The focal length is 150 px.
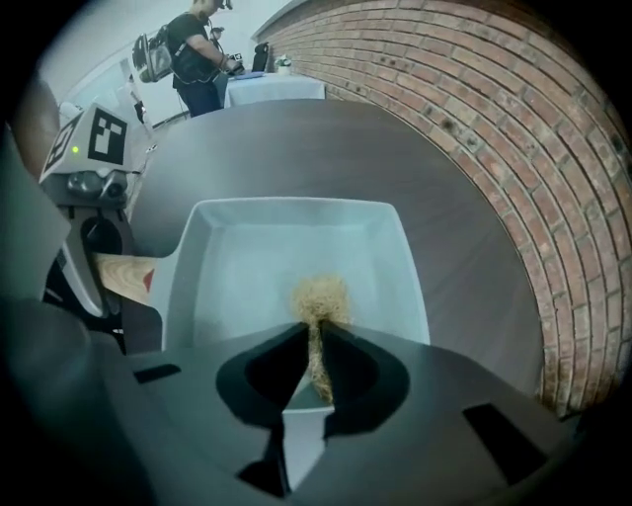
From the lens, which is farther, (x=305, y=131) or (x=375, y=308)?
(x=305, y=131)

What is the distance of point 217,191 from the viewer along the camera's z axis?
0.174 m

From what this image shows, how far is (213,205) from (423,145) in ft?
1.765

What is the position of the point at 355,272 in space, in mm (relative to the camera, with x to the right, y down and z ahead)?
(42, 23, 147)

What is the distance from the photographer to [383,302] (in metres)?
0.135

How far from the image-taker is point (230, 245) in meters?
0.144

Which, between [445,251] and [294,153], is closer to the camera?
[445,251]

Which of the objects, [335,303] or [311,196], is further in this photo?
[311,196]

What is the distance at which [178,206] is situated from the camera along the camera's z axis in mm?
158

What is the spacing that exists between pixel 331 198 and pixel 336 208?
0.043 meters

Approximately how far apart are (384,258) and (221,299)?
164 mm

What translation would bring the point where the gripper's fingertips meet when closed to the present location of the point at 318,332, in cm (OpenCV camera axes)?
(1.0, 1.1, 0.1)

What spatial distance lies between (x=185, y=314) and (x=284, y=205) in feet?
0.454

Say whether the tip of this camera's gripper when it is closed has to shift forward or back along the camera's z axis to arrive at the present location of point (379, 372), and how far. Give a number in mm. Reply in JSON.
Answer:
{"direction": "back", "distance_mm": 58}

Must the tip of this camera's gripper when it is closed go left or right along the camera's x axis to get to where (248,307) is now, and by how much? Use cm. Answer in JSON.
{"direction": "left", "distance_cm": 5.2}

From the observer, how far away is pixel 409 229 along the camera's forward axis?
0.180 meters

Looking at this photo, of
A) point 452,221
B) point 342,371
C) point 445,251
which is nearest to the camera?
point 342,371

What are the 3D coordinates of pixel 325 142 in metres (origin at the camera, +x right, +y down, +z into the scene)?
(0.022, -0.203, 0.249)

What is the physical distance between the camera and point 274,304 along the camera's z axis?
0.415 ft

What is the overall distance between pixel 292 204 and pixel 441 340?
223 millimetres

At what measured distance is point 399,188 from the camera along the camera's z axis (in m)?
0.216

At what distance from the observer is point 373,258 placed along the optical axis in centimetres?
15.2

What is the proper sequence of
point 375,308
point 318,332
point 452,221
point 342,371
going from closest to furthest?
point 342,371, point 318,332, point 375,308, point 452,221

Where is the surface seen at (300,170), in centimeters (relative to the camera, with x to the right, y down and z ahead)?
(-1.9, -11.6, 20.4)

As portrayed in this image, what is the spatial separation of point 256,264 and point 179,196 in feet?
0.548

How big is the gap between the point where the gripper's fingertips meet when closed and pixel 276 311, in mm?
32

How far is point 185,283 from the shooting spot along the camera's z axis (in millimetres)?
110
